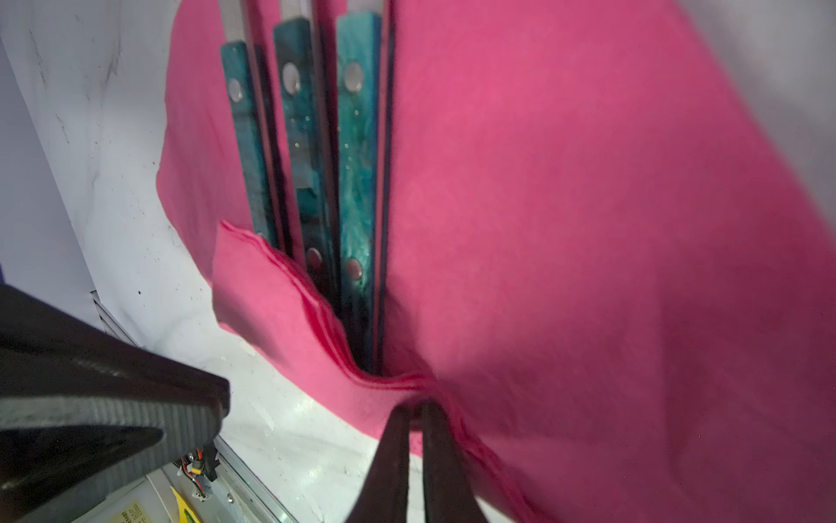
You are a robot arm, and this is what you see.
Q1. How much do the fingers need to go left or right to get in line with the napkin at pixel (x=588, y=227)? (in centimeters)
A1. right by 3.3

Q2. camera view, up or down, to get the fingers pointed at the napkin at pixel (x=588, y=227)
A2. up

